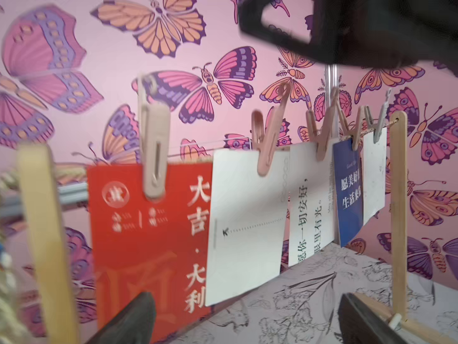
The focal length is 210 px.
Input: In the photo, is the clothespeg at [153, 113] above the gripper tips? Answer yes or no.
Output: Yes.
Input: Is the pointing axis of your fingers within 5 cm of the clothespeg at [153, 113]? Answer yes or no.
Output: No.
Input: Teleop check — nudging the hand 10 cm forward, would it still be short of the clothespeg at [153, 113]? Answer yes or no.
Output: No.
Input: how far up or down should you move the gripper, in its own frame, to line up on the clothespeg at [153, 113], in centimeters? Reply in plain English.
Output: In the gripper's frame, the vertical correction needed to align with the clothespeg at [153, 113] is 6.7 cm up.
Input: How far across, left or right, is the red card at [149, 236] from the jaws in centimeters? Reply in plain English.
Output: Probably 6.6 cm left.
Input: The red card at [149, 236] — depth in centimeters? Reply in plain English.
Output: The red card at [149, 236] sits about 14.2 cm away.
